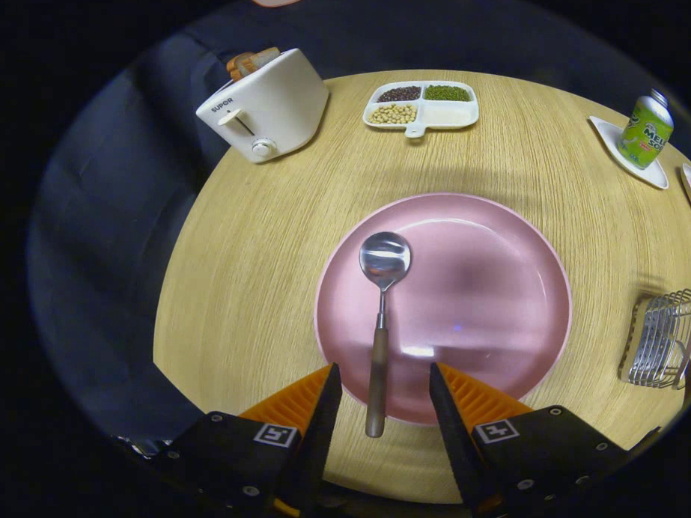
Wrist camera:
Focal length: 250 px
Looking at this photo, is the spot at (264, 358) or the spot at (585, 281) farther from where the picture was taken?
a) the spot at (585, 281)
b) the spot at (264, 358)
b) the spot at (264, 358)
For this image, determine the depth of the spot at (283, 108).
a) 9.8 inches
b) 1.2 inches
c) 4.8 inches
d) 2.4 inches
a) 9.8 inches
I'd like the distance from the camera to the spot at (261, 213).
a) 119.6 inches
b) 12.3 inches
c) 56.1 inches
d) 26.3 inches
b) 12.3 inches
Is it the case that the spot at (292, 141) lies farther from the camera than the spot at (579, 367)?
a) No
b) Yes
b) Yes
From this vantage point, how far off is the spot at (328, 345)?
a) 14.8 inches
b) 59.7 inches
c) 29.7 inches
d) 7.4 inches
d) 7.4 inches
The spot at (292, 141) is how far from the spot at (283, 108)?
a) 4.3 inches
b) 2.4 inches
b) 2.4 inches
